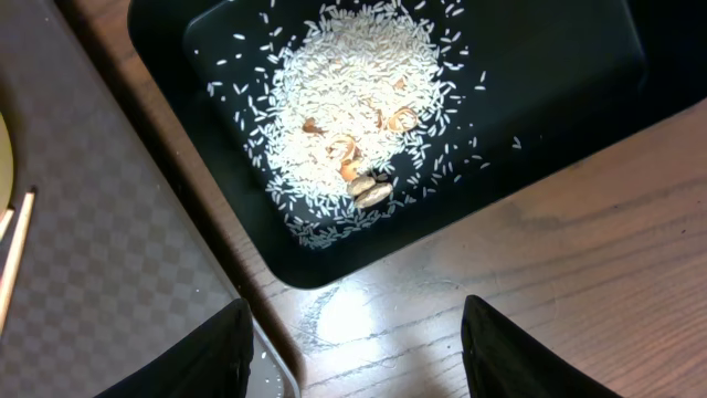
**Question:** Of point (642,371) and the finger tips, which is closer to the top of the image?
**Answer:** the finger tips

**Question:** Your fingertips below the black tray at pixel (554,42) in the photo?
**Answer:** yes

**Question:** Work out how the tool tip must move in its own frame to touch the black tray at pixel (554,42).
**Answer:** right 12.3 cm, then up 6.7 cm, then forward 16.6 cm

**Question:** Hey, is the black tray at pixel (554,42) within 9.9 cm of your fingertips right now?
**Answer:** no

